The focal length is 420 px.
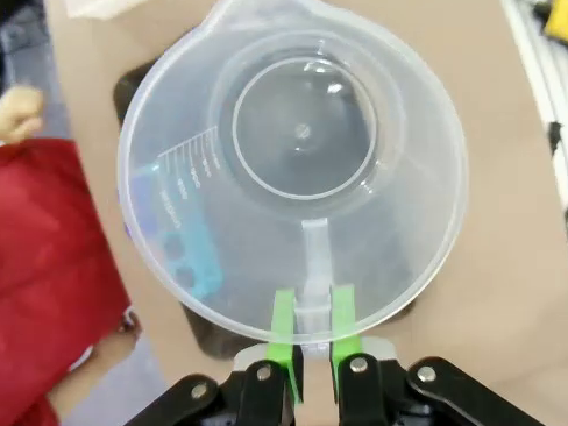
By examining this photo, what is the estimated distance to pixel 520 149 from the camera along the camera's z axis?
0.452 metres

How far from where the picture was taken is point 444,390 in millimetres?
90

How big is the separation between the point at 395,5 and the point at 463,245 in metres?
0.300

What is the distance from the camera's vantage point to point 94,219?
0.619 metres

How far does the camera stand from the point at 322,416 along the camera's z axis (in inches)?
22.01

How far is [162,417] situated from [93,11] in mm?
522

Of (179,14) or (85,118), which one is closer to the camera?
(179,14)

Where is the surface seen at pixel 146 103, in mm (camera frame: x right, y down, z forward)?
(-35, -28, 101)

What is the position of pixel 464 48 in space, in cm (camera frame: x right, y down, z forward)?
(21.5, -19.4, 44.4)

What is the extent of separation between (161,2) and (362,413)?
0.550 m

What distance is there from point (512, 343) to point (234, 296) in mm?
510

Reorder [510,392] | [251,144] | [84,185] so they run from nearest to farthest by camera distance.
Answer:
[251,144], [510,392], [84,185]

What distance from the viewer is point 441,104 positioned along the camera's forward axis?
0.315ft

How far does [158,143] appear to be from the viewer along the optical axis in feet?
0.394

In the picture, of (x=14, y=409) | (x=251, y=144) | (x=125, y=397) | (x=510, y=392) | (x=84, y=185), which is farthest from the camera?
(x=125, y=397)

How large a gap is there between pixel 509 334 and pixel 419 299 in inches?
5.52

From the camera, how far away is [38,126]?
52.3 centimetres

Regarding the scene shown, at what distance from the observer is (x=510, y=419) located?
0.248 feet

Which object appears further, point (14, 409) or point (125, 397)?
point (125, 397)

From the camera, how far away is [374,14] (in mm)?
455

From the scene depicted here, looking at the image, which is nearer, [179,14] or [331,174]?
[331,174]

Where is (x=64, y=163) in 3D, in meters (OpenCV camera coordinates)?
(-0.356, -0.078, 0.620)

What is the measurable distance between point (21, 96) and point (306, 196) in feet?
1.678
